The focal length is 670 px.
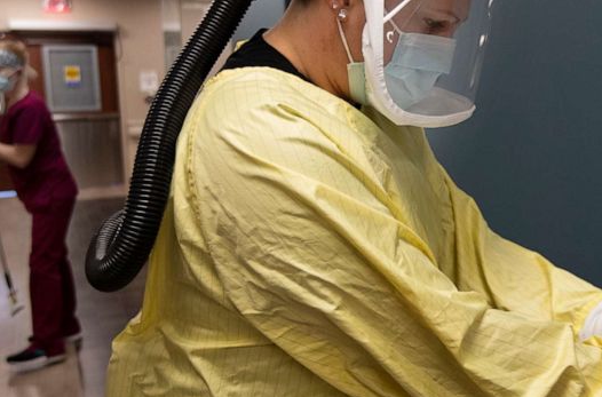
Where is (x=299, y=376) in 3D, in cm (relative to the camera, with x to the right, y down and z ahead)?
(0, 21, 80)

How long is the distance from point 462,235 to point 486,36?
12.6 inches

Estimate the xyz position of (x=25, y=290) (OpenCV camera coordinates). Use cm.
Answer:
(-168, 57, 448)

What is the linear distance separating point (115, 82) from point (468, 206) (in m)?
8.38

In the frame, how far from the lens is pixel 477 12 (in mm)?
895

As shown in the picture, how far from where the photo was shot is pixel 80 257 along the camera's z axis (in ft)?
17.0

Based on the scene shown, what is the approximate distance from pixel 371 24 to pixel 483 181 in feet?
3.76

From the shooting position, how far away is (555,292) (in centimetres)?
105

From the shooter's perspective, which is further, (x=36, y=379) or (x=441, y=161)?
(x=36, y=379)

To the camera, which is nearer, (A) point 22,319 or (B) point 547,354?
(B) point 547,354

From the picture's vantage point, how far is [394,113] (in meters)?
0.82

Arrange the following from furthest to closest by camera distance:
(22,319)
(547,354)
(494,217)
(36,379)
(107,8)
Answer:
1. (107,8)
2. (22,319)
3. (36,379)
4. (494,217)
5. (547,354)

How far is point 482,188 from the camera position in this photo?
1.85 metres

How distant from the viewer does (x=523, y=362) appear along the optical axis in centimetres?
68

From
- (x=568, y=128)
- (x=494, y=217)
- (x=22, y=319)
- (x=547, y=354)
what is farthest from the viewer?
(x=22, y=319)

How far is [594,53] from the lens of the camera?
1366 millimetres

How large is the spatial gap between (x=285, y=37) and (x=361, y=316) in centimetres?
39

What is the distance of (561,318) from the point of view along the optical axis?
3.32 ft

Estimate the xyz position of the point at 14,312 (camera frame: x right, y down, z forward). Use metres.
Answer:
(-1.52, 0.62, 3.91)

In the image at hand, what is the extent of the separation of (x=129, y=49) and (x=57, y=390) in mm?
6416

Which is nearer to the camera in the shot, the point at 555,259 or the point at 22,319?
the point at 555,259

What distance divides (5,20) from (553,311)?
8749 millimetres

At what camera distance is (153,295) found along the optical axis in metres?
0.90
